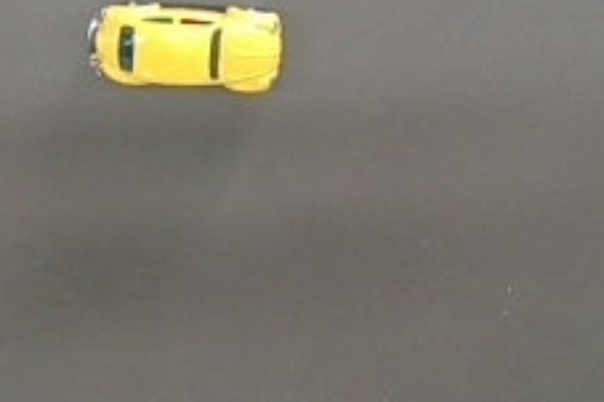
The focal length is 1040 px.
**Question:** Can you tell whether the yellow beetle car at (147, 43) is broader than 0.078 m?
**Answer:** Nope.

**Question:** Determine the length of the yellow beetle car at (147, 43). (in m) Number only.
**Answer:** 0.109

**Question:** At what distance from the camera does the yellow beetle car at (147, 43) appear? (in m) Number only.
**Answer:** 0.573

